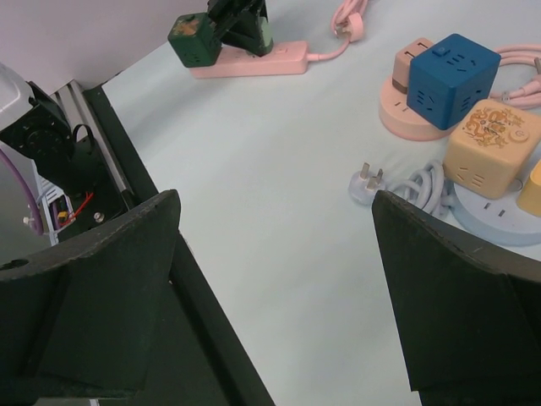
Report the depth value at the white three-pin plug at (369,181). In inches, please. 13.6
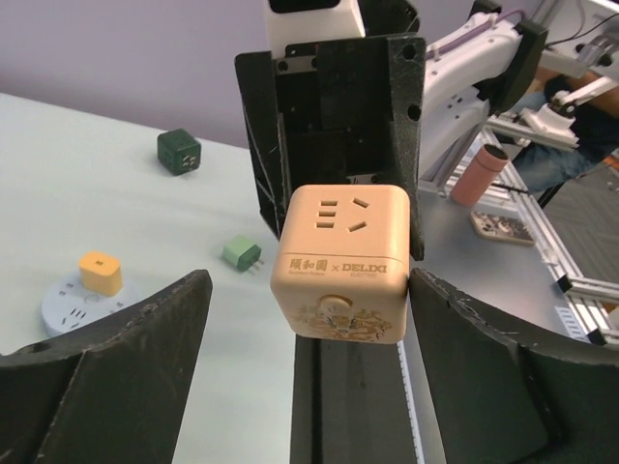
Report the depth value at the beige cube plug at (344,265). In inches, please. 5.9
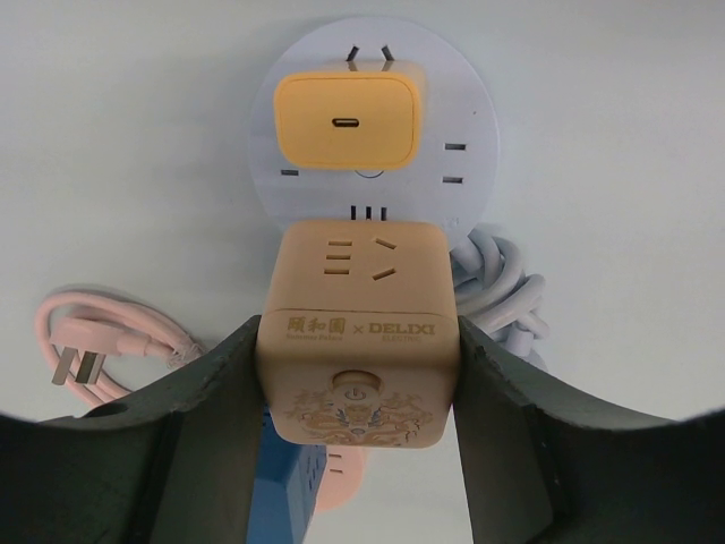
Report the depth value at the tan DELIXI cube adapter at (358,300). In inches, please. 5.0
